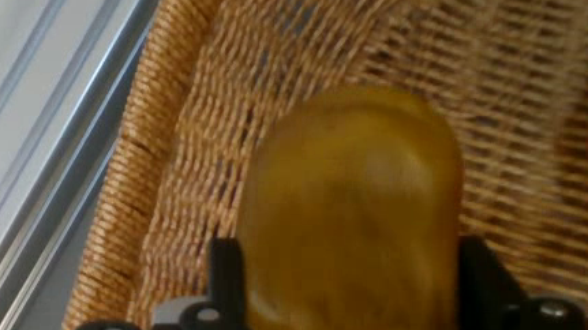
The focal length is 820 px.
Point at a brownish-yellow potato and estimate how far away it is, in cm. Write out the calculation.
Position in the image: (348, 216)
Endpoints: (243, 248), (456, 248)
Size in pixels = 456 - 243 = 213 px
Actual size ≈ 4.4 cm
Depth = focal length · actual size / size in pixels = 820 · 4.4 / 213 = 16.9 cm
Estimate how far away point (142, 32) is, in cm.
39.3
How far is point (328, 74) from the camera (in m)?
0.312
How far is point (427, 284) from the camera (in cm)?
16.5
